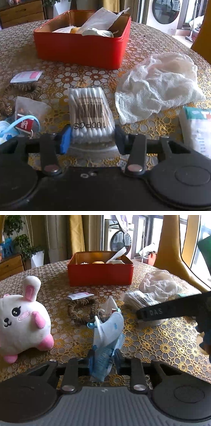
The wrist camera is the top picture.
Judging by the image, how wide do you think the cotton swab pack seen at (89,111) is (mm)?
Answer: 41mm.
Determine whether the crumpled white gauze cloth seen at (158,86) or the cotton swab pack seen at (89,111) is closer to the camera.
Answer: The cotton swab pack.
